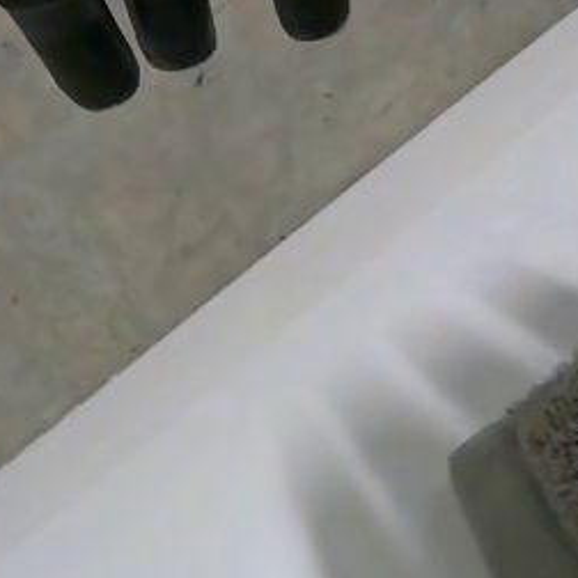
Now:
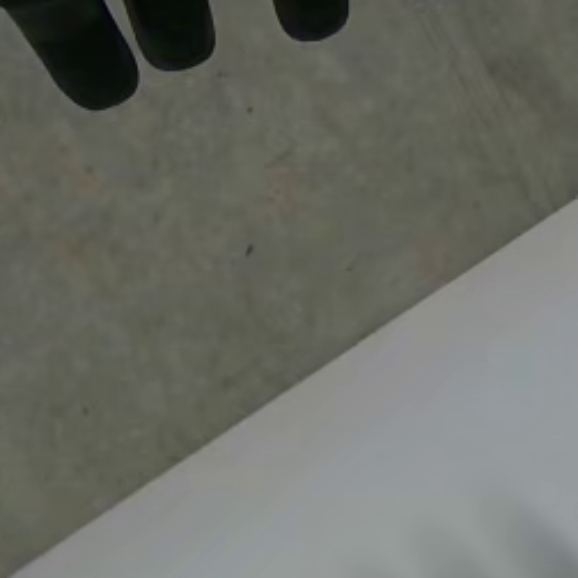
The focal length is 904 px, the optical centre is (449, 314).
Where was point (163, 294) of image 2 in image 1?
[96, 144]
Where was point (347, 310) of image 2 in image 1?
[331, 149]
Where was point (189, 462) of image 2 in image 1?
[153, 351]
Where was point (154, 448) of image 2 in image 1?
[109, 339]
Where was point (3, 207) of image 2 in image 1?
out of view
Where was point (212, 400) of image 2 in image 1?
[174, 274]
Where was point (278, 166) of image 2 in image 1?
out of view
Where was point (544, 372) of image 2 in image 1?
out of view
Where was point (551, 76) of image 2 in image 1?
out of view
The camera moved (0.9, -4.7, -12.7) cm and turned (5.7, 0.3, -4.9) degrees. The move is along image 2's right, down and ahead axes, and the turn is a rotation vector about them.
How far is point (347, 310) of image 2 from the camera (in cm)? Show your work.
Same point in image 1: (331, 149)
Lens distortion: small
Corrected for the turn = (331, 149) rotated by (-5.7, -0.3, 4.9) degrees = (338, 231)
Disparity in y = 231 - 310 = -79 px
Pixels from centre = 231 - 314 = -83 px
Depth = (focal length * move down - pixels from centre * move ahead) / disparity = (904 * (-4.7) - (-83) * (-12.7)) / (-79) = (-4248.8 - 1054.1) / (-79) = -5302.9 / (-79) = 67.1 cm
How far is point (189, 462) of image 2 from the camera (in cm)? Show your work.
Same point in image 1: (153, 351)
Lens distortion: small
Corrected for the turn = (153, 351) rotated by (-5.7, -0.3, 4.9) degrees = (139, 416)
Disparity in x = 139 - 189 = -50 px
Pixels from centre = 139 - 449 = -310 px
Depth = (focal length * move right - pixels from centre * move ahead) / disparity = (904 * 0.9 - (-310) * (-12.7)) / (-50) = (813.6 - 3937) / (-50) = -3123.4 / (-50) = 62.5 cm
